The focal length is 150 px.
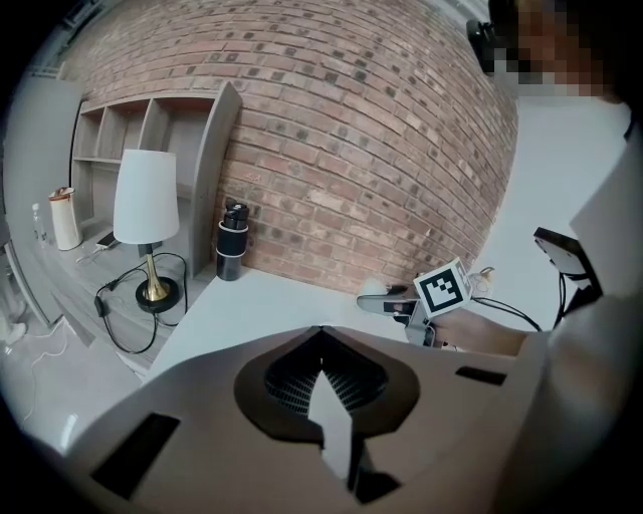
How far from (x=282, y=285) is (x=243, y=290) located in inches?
5.92

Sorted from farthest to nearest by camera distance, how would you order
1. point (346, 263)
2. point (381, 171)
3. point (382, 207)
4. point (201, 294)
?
point (346, 263) → point (382, 207) → point (381, 171) → point (201, 294)

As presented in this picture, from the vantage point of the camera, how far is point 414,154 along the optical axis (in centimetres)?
45.5

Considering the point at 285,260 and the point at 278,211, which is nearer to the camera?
the point at 278,211

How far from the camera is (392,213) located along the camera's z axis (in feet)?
1.795

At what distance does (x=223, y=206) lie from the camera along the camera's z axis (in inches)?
18.65

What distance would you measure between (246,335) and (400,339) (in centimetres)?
54.3

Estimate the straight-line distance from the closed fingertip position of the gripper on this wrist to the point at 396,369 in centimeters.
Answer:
6.3

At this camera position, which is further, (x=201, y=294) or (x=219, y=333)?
(x=201, y=294)

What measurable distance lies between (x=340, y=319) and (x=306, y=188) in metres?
0.471

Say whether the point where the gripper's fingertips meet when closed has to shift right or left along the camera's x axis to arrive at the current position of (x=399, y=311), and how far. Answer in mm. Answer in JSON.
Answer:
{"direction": "right", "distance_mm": 128}

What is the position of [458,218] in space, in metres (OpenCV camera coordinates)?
(0.681, -0.179, 0.584)

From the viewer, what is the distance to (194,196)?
0.327 m

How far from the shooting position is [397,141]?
0.433 meters

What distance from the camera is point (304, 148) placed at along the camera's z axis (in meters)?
0.427

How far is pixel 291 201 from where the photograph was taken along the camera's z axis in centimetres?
49.6

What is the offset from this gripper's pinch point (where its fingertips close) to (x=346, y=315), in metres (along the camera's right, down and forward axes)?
(0.090, 0.178, 0.436)

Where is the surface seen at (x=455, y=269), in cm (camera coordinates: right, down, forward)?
(19.1, 2.1, 17.2)

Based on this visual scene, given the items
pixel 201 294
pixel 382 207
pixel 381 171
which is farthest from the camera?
pixel 382 207

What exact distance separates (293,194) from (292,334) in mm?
474

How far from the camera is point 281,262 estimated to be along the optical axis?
589 millimetres

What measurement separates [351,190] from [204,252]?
57.5 centimetres

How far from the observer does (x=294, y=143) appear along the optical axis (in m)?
0.417

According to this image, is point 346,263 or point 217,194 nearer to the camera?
point 217,194

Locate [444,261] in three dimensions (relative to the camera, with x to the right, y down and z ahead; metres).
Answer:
(0.669, 0.037, 0.684)

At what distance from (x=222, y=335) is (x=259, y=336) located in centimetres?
9.2

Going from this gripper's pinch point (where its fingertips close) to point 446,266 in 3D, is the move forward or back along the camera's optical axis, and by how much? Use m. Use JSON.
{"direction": "forward", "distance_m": 0.070}
